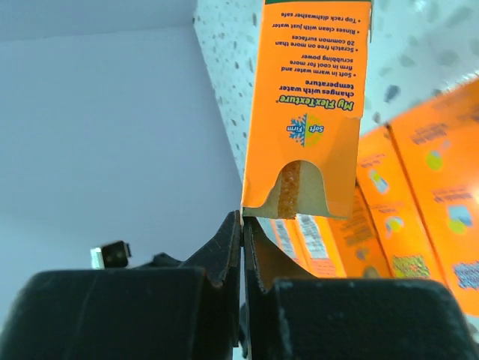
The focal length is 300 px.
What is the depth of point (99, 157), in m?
0.75
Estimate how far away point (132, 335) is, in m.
0.03
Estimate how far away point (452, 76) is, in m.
0.22
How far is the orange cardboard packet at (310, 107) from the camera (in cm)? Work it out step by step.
Physical size: about 4.4 cm
Edges: (253, 101), (361, 114)
Apparent size = sqrt((361 - 253)^2 + (114 - 101)^2) = 109 px
Depth = focal length * physical size / apparent size = 300 * 4.4 / 109 = 12.1 cm
